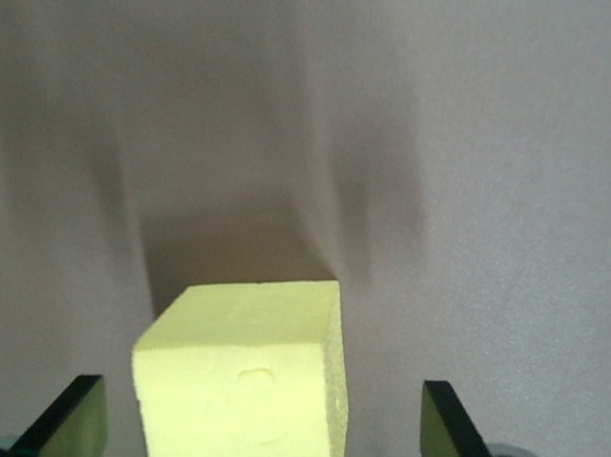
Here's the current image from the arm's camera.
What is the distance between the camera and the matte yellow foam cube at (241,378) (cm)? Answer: Around 15.1 cm.
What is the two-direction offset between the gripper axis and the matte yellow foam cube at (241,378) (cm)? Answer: I'd say 0.6 cm to the left and 1.4 cm up.
